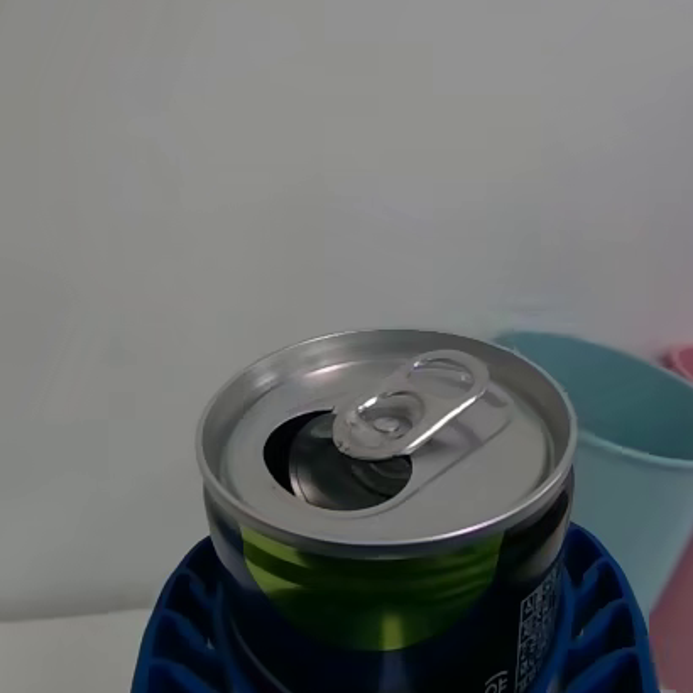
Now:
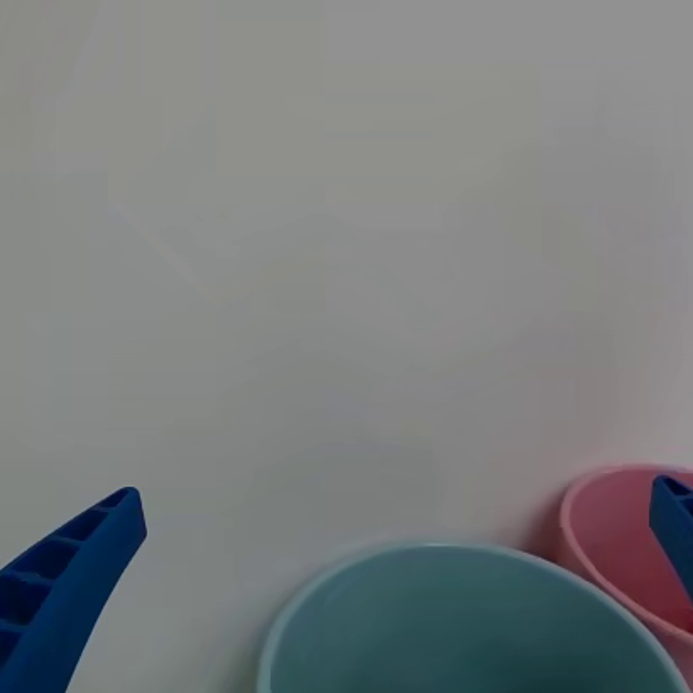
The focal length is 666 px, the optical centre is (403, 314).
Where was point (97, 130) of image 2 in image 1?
[484, 8]
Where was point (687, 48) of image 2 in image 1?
out of view
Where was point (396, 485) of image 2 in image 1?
[578, 284]
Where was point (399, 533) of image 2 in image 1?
[572, 319]
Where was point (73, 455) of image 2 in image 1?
[423, 187]
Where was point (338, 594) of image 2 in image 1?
[530, 338]
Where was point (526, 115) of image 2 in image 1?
out of view
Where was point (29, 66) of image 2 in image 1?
out of view
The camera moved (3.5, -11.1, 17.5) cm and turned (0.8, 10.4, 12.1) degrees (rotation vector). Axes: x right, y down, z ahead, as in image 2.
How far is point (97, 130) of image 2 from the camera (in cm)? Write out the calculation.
Same point in image 1: (484, 8)
Lens distortion: small
Corrected for the turn = (484, 8) rotated by (-0.8, -10.4, -12.1) degrees = (299, 21)
Parallax in x = 299 - 97 = 202 px
Pixels from centre = 299 - 403 = -104 px
Depth = (focal length · move right - pixels from centre · move ahead) / parallax = (666 · 3.5 - (-104) · 17.5) / 202 = (2331 - (-1820)) / 202 = 4151 / 202 = 20.5 cm
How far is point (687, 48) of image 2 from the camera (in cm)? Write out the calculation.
Same point in image 1: out of view, so can't triangulate
Depth ≈ 35.8 cm
